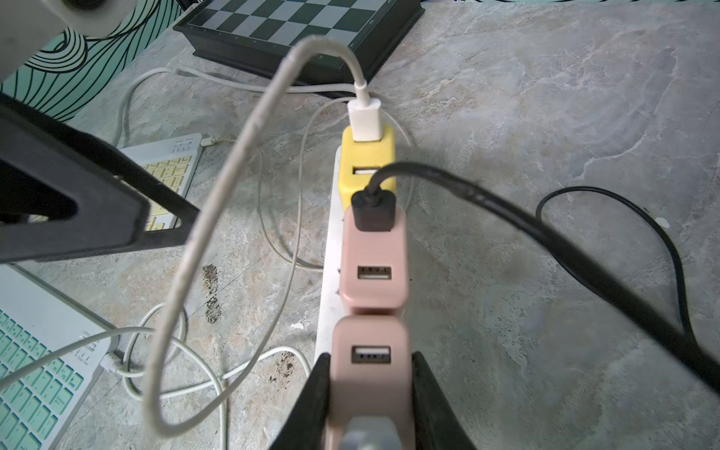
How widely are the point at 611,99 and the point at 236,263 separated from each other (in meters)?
0.365

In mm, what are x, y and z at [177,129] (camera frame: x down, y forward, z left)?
(-123, 359, 269)

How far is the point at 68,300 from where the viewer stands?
0.266m

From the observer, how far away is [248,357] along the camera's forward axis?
198 millimetres

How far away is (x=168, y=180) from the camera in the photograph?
1.012 ft

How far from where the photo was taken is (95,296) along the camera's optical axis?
0.261 m

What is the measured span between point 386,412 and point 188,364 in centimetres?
20.6

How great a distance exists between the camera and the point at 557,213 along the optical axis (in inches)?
7.59

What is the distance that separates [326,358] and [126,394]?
0.235 metres

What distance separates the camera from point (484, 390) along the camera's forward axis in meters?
0.158

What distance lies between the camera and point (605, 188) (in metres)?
0.193

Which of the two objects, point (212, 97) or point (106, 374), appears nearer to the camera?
point (106, 374)

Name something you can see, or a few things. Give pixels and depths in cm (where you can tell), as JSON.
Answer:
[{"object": "black cable", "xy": [546, 241]}, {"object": "yellow charger", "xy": [367, 172]}, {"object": "white cable", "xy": [218, 197]}, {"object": "pink charger", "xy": [369, 393], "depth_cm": 7.9}]

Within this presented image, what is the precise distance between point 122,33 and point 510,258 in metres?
0.780

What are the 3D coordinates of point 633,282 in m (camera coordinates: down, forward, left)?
(0.036, 0.164, -0.174)

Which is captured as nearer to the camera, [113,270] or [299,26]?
[113,270]

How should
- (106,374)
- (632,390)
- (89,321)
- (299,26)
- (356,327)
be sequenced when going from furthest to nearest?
(299,26)
(89,321)
(106,374)
(632,390)
(356,327)

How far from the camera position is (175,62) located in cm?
45.1
